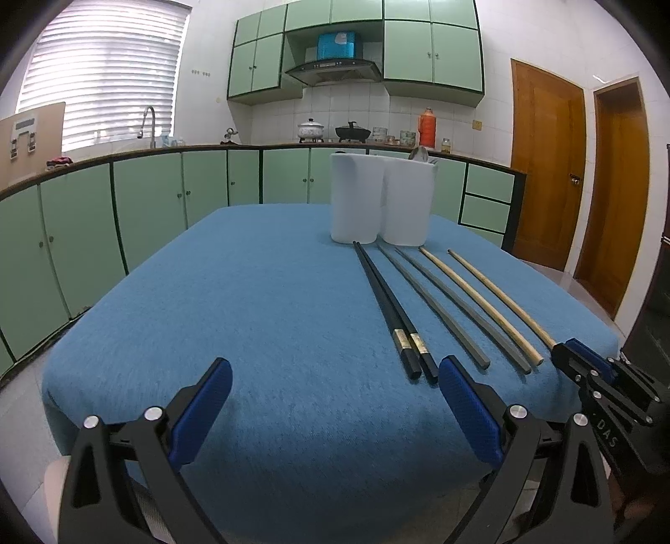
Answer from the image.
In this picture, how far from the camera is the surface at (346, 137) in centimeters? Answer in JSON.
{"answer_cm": 189}
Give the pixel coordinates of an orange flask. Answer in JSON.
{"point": [427, 125]}
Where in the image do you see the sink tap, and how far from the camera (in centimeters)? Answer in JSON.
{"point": [153, 132], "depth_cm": 125}
